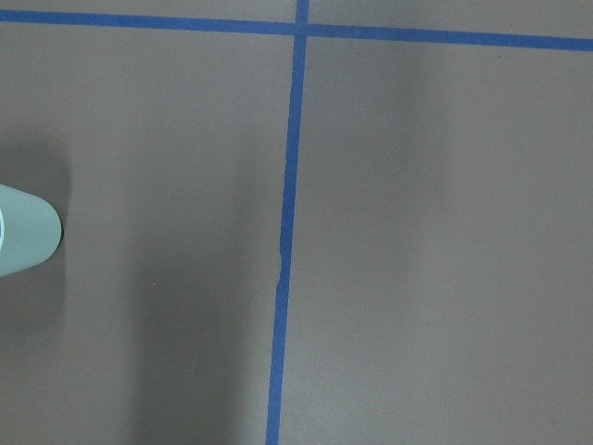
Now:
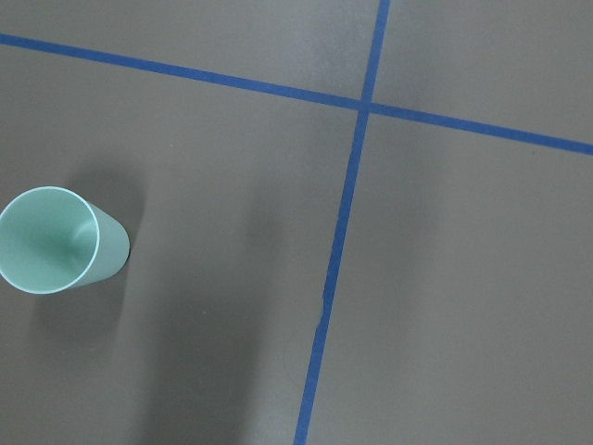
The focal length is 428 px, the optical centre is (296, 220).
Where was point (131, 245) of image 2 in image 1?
[62, 222]
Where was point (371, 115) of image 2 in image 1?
[309, 39]
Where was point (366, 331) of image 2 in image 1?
[331, 280]
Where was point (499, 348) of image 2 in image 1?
[478, 279]
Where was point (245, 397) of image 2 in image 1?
[210, 366]
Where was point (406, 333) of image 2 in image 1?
[375, 277]
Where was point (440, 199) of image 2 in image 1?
[397, 125]
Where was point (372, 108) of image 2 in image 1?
[310, 30]
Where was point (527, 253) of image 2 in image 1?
[500, 172]
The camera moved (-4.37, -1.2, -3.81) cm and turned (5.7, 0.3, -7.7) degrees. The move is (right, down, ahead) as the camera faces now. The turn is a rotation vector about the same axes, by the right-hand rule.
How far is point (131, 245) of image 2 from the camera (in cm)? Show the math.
In image 1: (62, 222)
Lens distortion: small
Without the rotation = (62, 222) rotated by (-5.7, -0.3, 7.7) degrees = (58, 233)
Parallax in x = 58 - 131 = -73 px
Pixels from centre = 58 - 296 = -238 px
Depth = (focal length * move right - pixels from centre * move ahead) / parallax = (428 * (-4.37) - (-238) * (-3.81)) / (-73) = (-1870.36 - 906.78) / (-73) = -2777.14 / (-73) = 38.0 cm
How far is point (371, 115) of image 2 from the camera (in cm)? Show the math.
In image 1: (309, 39)
Lens distortion: small
Without the rotation = (309, 39) rotated by (-5.7, -0.3, 7.7) degrees = (327, 90)
Parallax in x = 327 - 371 = -44 px
Pixels from centre = 327 - 296 = 31 px
Depth = (focal length * move right - pixels from centre * move ahead) / parallax = (428 * (-4.37) - 31 * (-3.81)) / (-44) = (-1870.36 - (-118.11)) / (-44) = -1752.25 / (-44) = 39.8 cm
